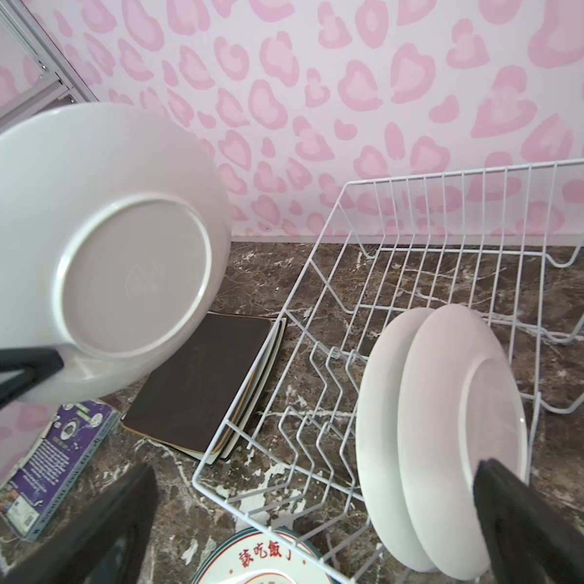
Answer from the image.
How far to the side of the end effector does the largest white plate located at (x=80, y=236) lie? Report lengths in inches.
Best guess: 4.8 in to the left.
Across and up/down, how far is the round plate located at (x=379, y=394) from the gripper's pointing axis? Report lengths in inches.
Shift 2.0 in to the right and 3.2 in down.
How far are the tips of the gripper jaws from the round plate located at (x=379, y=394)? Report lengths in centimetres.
15.1 cm.
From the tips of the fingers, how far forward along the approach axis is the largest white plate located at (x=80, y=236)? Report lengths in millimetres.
108 mm.
